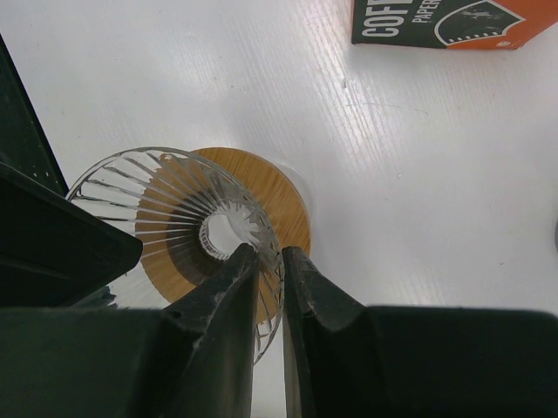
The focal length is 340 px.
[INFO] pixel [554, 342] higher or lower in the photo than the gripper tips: Lower
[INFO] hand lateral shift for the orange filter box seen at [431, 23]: Right 10.9 cm
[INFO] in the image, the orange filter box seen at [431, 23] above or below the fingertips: Above
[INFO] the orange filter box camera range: 23.5 cm
